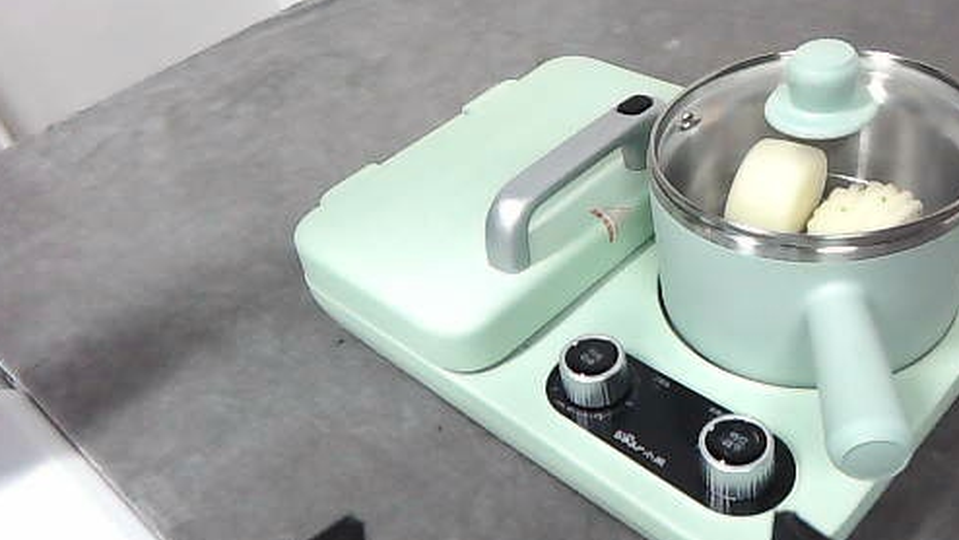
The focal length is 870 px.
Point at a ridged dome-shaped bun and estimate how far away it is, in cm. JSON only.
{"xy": [866, 208], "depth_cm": 40.8}
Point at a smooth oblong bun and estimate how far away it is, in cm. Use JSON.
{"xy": [775, 183], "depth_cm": 42.9}
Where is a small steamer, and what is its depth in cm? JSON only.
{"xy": [808, 270], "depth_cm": 36.8}
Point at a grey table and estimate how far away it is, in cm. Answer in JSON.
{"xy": [317, 123], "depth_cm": 78.1}
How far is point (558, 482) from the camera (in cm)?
46.8
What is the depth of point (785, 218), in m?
0.425
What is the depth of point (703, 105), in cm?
44.3
